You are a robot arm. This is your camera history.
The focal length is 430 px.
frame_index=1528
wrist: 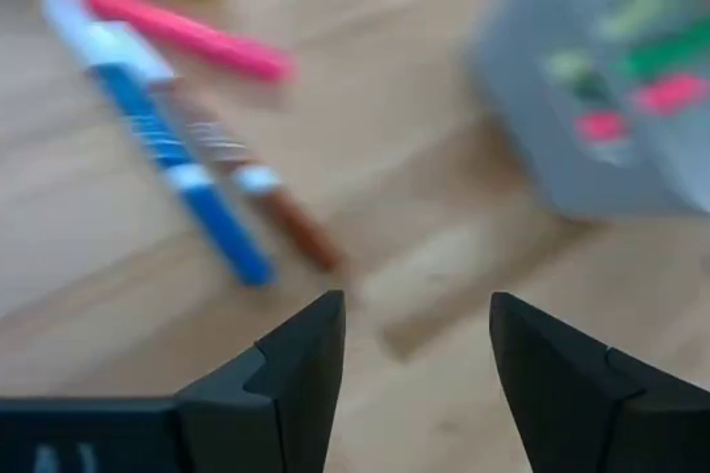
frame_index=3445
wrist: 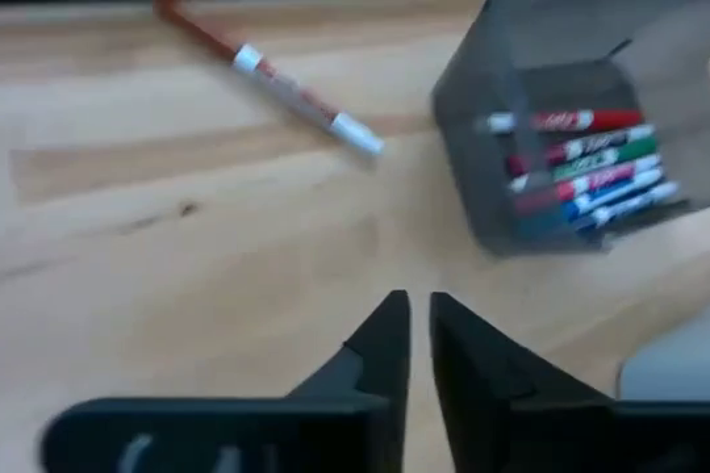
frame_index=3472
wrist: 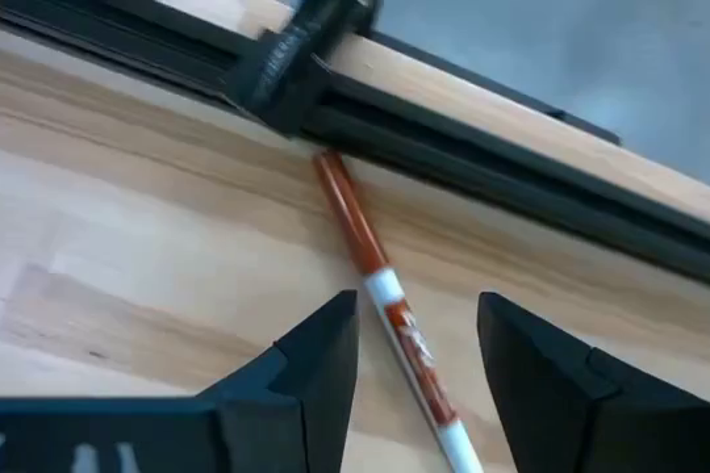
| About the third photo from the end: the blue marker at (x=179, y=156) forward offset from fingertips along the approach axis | 2.9 inches |
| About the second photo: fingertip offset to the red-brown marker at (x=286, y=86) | 2.6 inches left, 2.2 inches up and 5.7 inches forward |
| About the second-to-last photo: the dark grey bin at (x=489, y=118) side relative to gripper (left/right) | right |
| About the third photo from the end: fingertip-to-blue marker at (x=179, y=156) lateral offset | 3.7 inches left |
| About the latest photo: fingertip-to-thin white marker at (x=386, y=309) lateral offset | 0.4 inches left |
